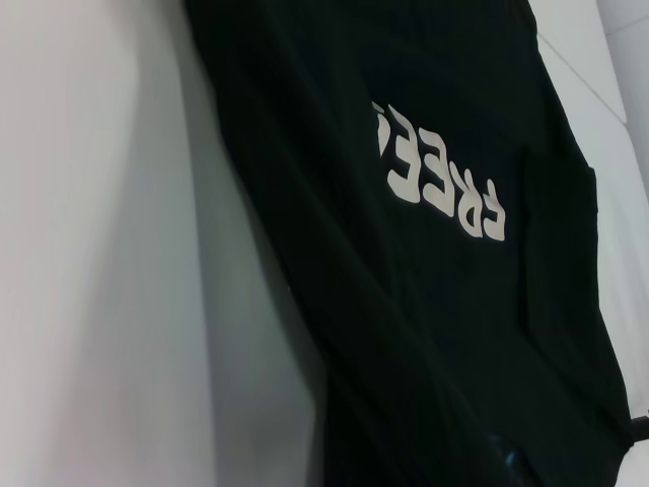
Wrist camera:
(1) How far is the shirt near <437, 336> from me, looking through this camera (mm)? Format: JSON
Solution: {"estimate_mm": 324}
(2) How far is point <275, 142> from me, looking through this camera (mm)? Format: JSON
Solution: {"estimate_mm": 238}
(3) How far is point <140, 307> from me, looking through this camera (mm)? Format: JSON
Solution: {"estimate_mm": 195}
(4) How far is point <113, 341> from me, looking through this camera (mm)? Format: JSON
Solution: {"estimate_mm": 184}
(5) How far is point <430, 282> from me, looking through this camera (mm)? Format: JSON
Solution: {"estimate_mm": 334}
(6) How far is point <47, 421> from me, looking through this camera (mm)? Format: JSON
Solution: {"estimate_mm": 164}
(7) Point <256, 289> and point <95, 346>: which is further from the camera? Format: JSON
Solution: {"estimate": "point <256, 289>"}
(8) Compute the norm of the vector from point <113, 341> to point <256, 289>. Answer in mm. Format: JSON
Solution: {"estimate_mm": 65}
